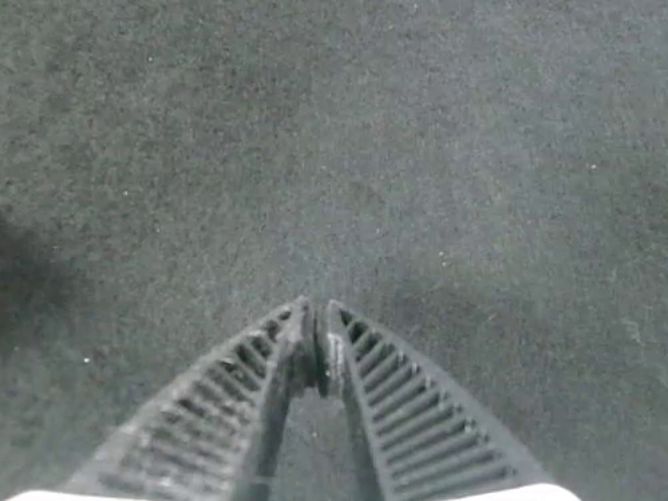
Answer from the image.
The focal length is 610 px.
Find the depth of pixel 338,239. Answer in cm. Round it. 17
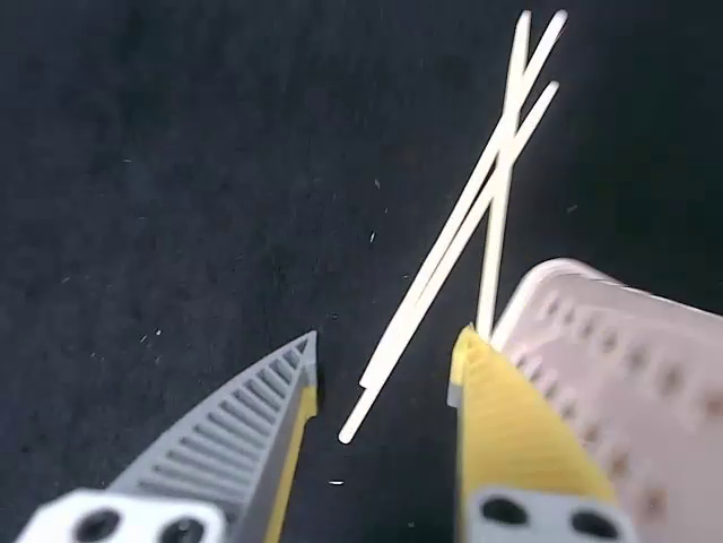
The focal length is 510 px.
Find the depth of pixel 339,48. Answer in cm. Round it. 23
